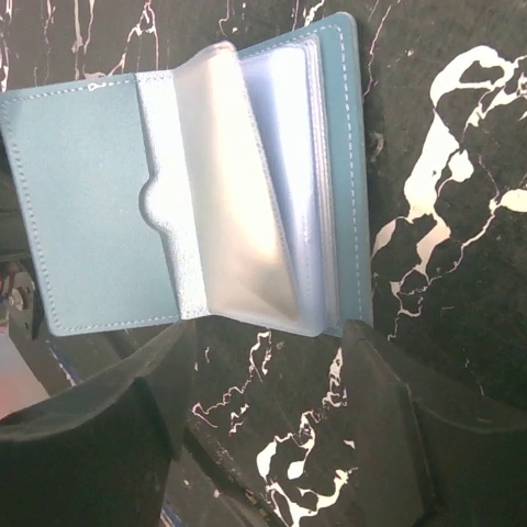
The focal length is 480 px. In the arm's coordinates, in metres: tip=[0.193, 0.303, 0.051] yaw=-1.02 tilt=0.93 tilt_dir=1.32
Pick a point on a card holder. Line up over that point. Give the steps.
Card holder: at (184, 172)
Spot straight below the gripper: (304, 314)
Gap right in the image ≈ -0.058 m
Gap up in the image ≈ 0.045 m
Image right, in the arm's axes = (cos(yaw), sin(yaw)) = (cos(-1.02), sin(-1.02)) = (0.523, -0.852)
Image up, in the arm's axes = (-sin(yaw), cos(yaw)) = (0.852, 0.523)
Move = gap right × image right + gap up × image up = -0.058 × (0.523, -0.852) + 0.045 × (0.852, 0.523) = (0.008, 0.073) m
Target = tip + move = (0.193, 0.303) + (0.008, 0.073) = (0.201, 0.376) m
Length of the move = √(0.008² + 0.073²) = 0.073 m
Lined up already (within 0.02 m)? 0.073 ≥ 0.02, so no
